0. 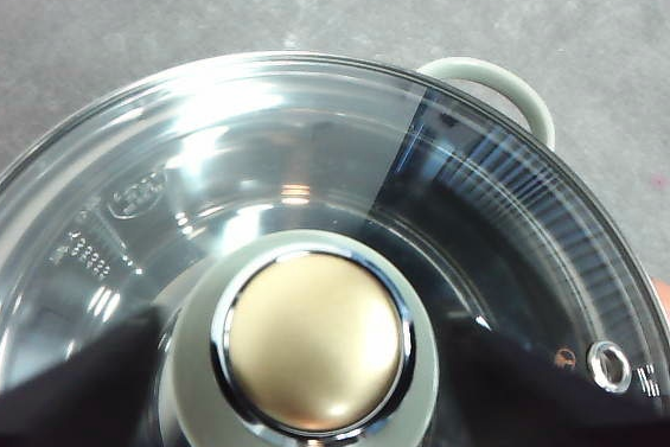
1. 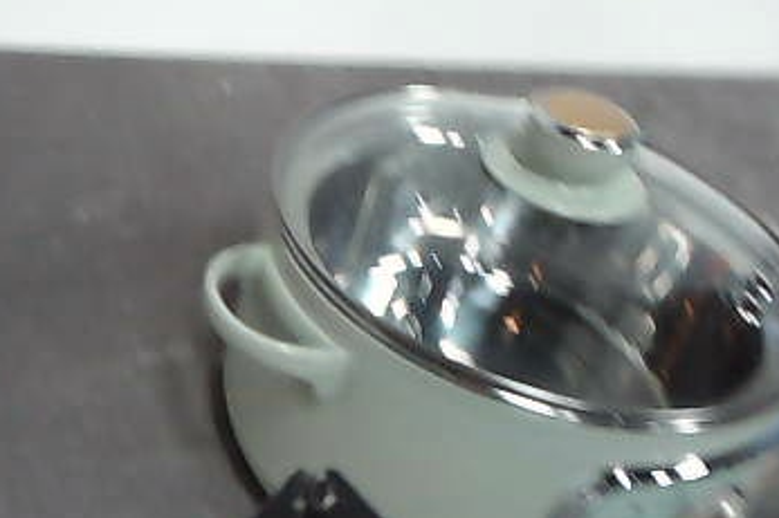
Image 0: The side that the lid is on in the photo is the left.
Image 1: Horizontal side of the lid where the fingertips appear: left
